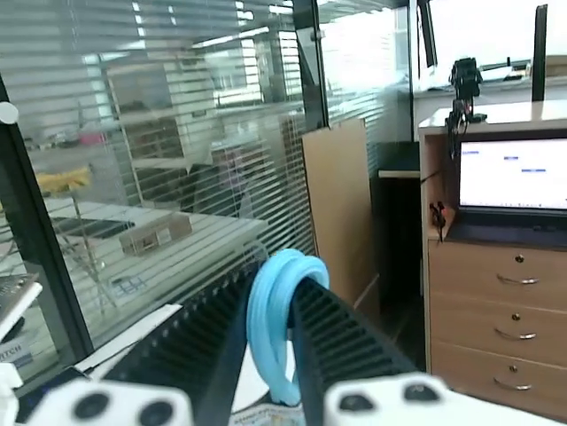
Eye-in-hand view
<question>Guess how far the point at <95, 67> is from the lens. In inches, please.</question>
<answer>29 inches</answer>
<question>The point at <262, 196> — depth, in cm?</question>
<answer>113 centimetres</answer>
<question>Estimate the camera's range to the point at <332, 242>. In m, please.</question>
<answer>1.36 metres</answer>
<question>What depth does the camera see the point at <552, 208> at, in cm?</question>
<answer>114 centimetres</answer>
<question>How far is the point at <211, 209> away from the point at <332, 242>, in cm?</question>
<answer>53 centimetres</answer>
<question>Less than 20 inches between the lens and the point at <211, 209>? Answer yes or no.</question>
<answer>no</answer>
